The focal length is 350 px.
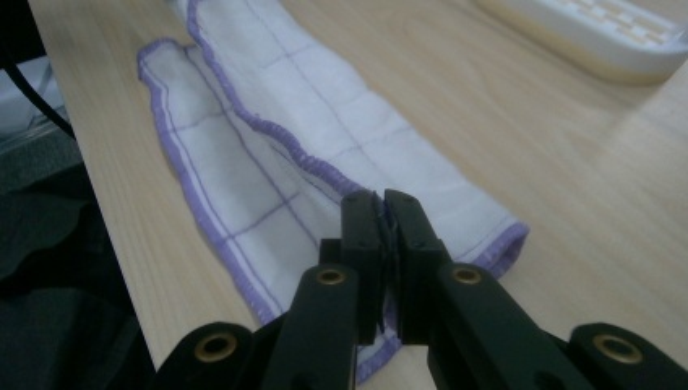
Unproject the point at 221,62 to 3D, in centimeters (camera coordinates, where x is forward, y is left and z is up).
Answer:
(23.5, 8.1, 8.8)

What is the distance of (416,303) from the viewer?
7.6 cm

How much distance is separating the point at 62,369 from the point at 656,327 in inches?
12.22

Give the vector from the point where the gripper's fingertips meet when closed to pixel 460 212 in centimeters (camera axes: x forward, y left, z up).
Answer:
(6.4, -4.9, -0.2)

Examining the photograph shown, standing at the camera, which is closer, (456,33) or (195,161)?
(195,161)

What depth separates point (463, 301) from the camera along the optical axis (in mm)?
62

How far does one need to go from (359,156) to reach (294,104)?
5.9cm

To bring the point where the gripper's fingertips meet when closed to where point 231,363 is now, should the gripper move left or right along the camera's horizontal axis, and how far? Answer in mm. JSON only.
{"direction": "left", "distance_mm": 26}

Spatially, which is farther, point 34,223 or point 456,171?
point 34,223

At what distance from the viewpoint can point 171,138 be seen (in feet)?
0.732

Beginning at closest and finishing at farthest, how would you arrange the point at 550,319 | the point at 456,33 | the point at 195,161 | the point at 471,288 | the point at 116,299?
the point at 471,288
the point at 550,319
the point at 195,161
the point at 116,299
the point at 456,33

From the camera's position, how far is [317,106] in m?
0.223

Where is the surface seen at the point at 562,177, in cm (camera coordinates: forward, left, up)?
(19.6, -12.3, 0.9)

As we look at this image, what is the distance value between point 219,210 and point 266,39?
0.141m

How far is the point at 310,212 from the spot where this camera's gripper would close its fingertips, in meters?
0.078

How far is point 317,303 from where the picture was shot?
6.2 cm

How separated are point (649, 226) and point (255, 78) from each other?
24.0 cm

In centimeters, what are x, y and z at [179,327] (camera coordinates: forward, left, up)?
(16.3, 7.6, -6.2)

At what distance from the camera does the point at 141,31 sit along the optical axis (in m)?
0.299

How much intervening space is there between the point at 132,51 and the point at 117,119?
0.079 meters

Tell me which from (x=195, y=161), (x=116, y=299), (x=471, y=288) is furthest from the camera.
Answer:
(x=116, y=299)

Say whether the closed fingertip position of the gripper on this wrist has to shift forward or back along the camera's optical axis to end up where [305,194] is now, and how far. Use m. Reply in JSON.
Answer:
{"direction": "forward", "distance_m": 0.078}

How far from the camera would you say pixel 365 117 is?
0.716ft

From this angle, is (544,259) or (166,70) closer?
(544,259)

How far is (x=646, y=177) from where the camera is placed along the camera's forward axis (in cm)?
19.3

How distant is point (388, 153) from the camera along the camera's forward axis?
0.200 meters
